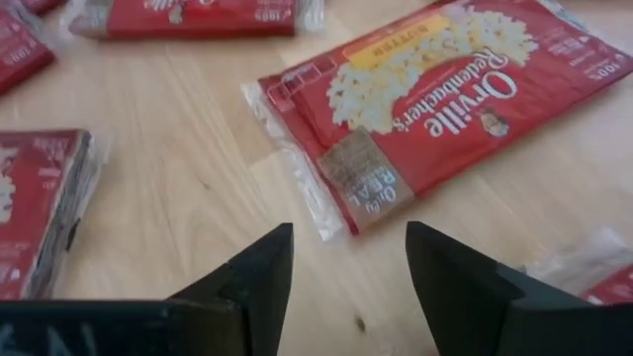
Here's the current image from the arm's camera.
- Figure out whether the red popcorn bag near [109, 19] lies left or right of the hand. Use a full sentence.
- The red popcorn bag near [109, 19] lies to the gripper's left.
- image from the wrist: is it up or down to get on the red popcorn bag near [109, 19]
Use a full sentence.
- Per the wrist feed, pointing the jaws at the red popcorn bag near [109, 19] needs a move up.
- How far forward, along the gripper's axis, is the red popcorn bag near [109, 19] from the tips of the jaws in centimeters? Use a full sentence.
- Projected onto the approach axis, the distance from the fingertips to the red popcorn bag near [109, 19] comes to 13.8 centimeters.
